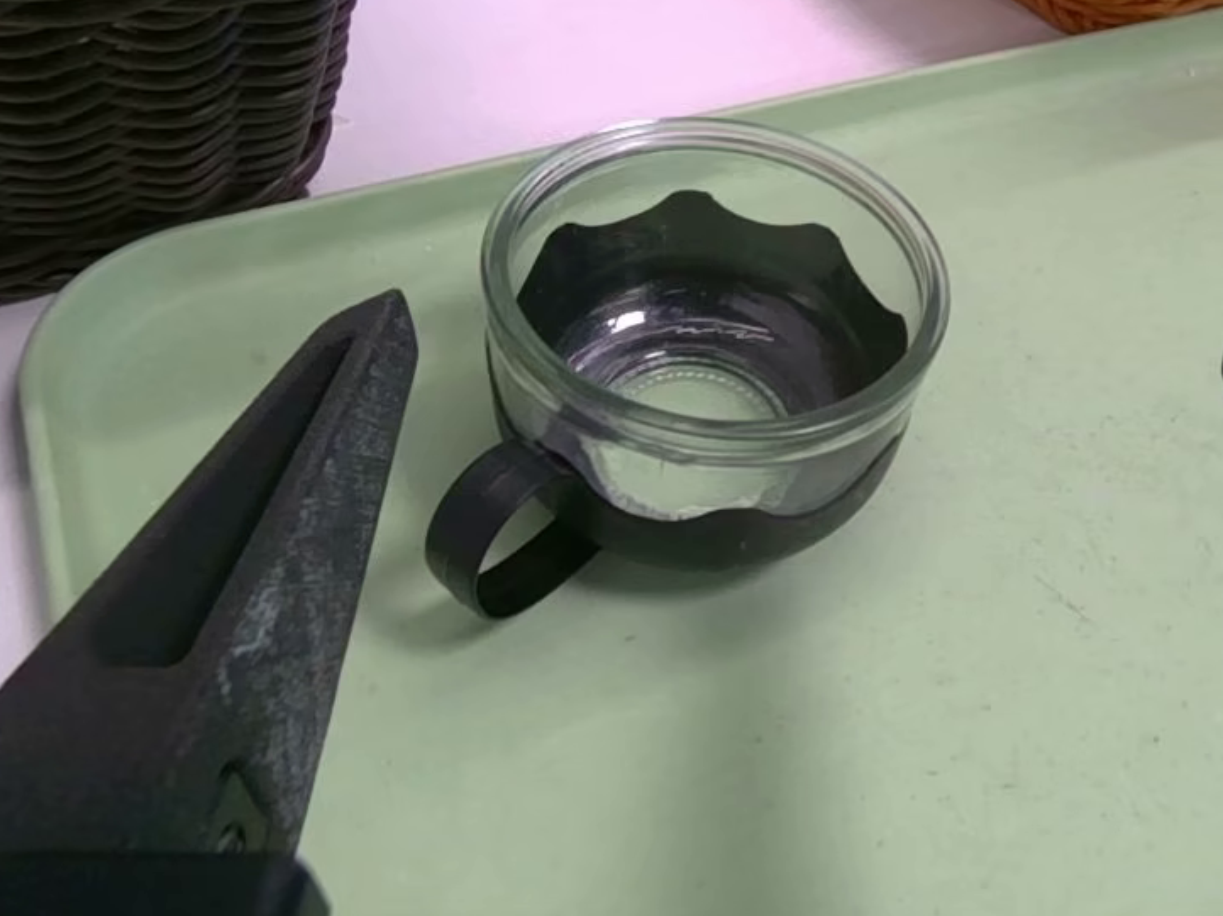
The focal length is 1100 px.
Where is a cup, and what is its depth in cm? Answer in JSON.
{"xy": [707, 261], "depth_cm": 21.7}
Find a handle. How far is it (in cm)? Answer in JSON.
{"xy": [510, 476], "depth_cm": 17.6}
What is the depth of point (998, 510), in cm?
21.9
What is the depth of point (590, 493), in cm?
17.6
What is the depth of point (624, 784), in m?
0.174
